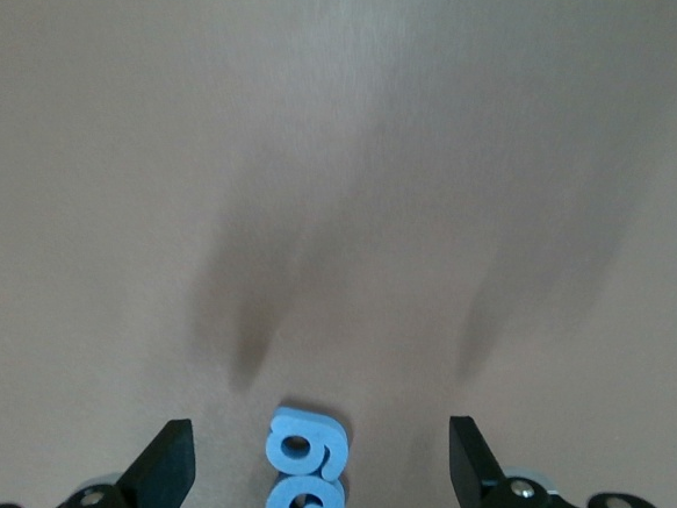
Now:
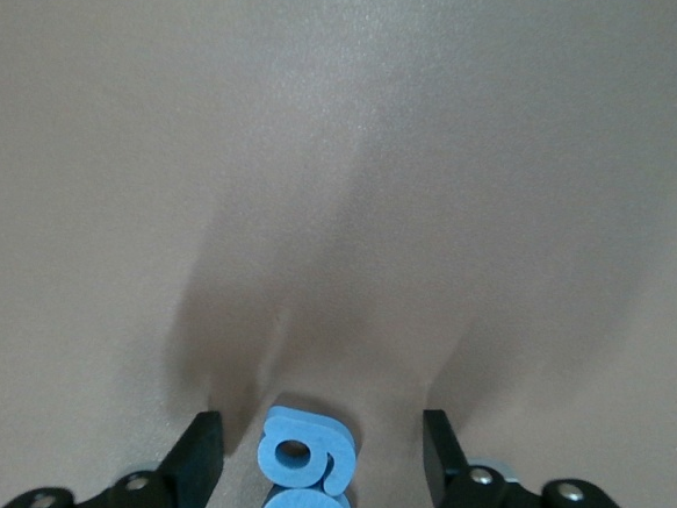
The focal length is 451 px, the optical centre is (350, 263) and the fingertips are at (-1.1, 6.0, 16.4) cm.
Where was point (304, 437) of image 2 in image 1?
[305, 433]
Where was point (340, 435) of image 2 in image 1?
[335, 430]
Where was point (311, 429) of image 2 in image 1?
[310, 426]
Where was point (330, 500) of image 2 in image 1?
[327, 484]
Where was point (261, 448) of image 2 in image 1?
[269, 442]
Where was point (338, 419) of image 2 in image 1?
[333, 417]
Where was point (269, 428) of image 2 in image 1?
[276, 425]
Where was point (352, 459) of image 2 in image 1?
[345, 450]
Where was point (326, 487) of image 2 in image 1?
[324, 474]
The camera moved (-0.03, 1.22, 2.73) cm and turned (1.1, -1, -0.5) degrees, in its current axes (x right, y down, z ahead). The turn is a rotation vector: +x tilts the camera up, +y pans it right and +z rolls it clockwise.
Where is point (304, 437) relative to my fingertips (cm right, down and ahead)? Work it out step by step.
Same point in image 1: (305, 433)
Lens distortion: small
With the camera's turn undone = (305, 433) rotated by (-1.1, 1, 0.5) degrees = (311, 442)
Disparity in x = 311 − 304 = 7 px, too small to triangulate
Depth ≈ 14.8 cm
Right of the camera = (x − centre x) × depth ÷ focal length = (304 − 350) × 14.8 ÷ 451 = -1.5 cm
Down from the camera = (y − centre y) × depth ÷ focal length = (437 − 263) × 14.8 ÷ 451 = 5.7 cm
Offset = (right, down, depth) − fingertips = (-1.5, 5.7, 14.8) − (-1.1, 6.0, 16.4) = (-0.4, -0.3, -1.6) cm
Between the fingers? yes
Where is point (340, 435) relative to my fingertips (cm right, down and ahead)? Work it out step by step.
Same point in image 1: (335, 430)
Lens distortion: small
With the camera's turn undone = (335, 430) rotated by (-1.1, 1, 0.5) degrees = (341, 440)
Disparity in y = 440 − 435 = 5 px, too small to triangulate
Depth ≈ 14.8 cm
Right of the camera = (x − centre x) × depth ÷ focal length = (340 − 350) × 14.8 ÷ 451 = -0.3 cm
Down from the camera = (y − centre y) × depth ÷ focal length = (435 − 263) × 14.8 ÷ 451 = 5.6 cm
Offset = (right, down, depth) − fingertips = (-0.3, 5.6, 14.8) − (-1.1, 6.0, 16.4) = (0.8, -0.4, -1.6) cm
Between the fingers? yes
